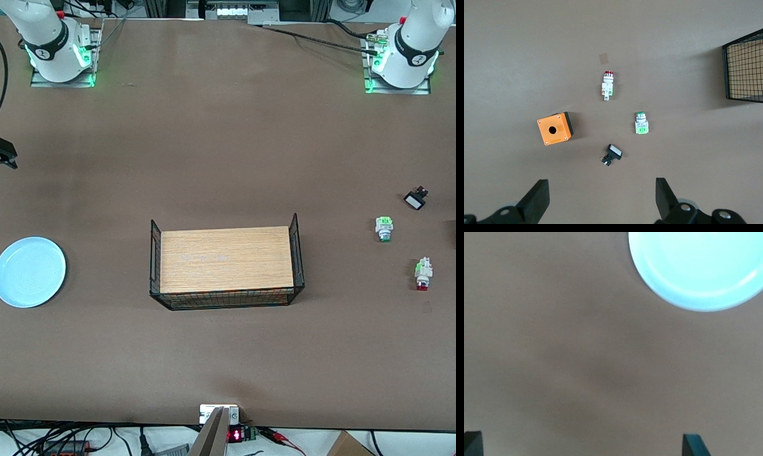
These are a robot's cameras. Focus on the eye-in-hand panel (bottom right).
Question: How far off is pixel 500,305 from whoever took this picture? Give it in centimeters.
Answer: ~44.8 centimeters

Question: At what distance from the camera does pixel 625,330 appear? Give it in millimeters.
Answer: ~448 millimeters

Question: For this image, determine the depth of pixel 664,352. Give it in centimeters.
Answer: ~45.5 centimeters

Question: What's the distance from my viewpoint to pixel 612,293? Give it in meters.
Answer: ~0.432 meters

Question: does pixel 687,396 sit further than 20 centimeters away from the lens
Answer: Yep

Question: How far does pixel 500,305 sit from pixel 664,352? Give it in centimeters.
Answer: ~22.7 centimeters

